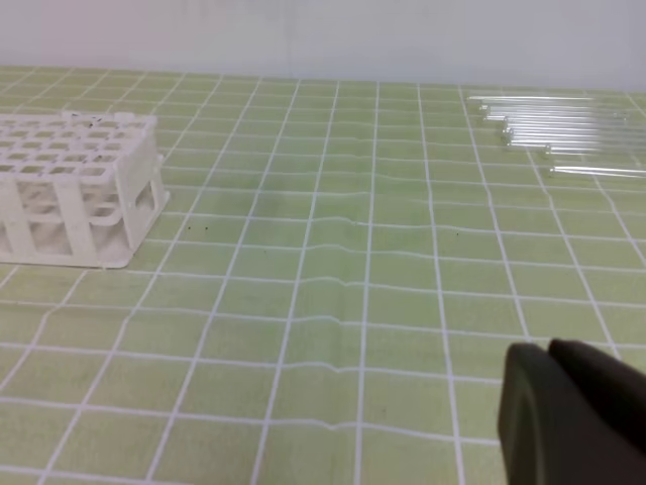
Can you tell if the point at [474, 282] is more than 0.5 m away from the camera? No
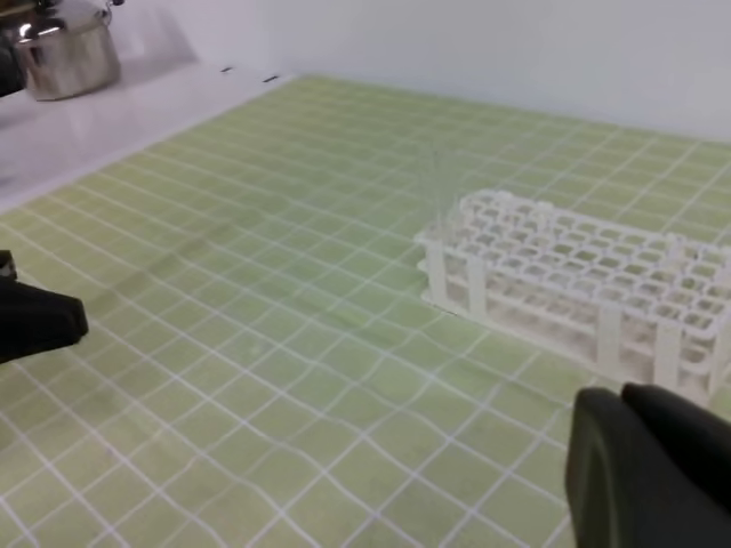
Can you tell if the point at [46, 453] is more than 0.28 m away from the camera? Yes
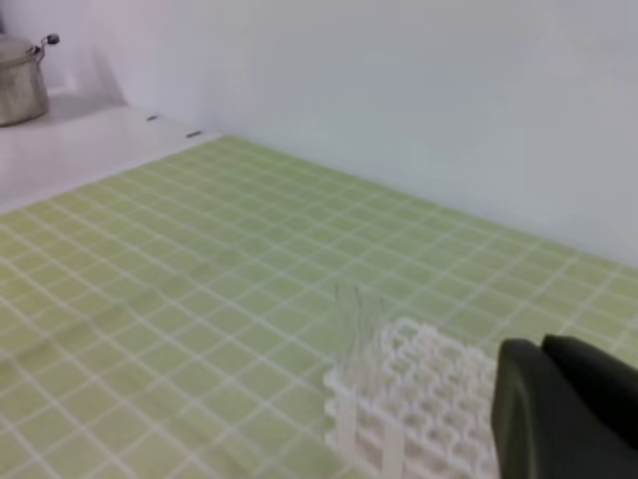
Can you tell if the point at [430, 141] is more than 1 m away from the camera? No
